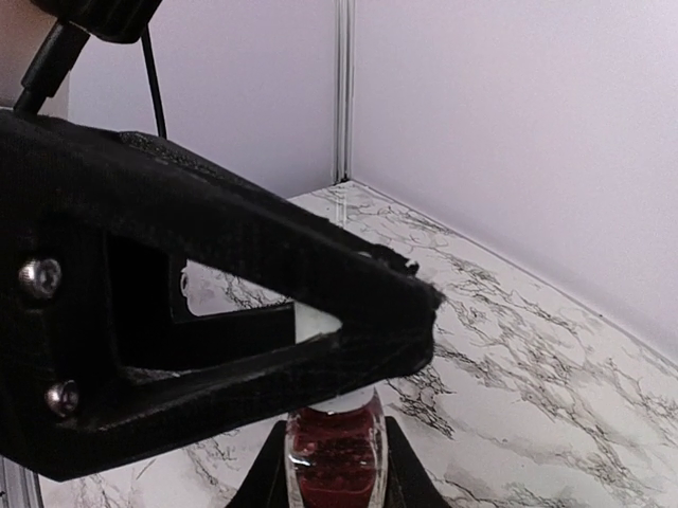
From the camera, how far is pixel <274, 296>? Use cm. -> around 48.9 cm
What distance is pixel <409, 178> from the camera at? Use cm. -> around 73.6 cm
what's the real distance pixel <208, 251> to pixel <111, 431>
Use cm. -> around 3.7 cm
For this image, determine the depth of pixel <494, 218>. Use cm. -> around 59.9 cm
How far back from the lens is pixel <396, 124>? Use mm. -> around 717 mm
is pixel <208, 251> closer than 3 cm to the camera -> no
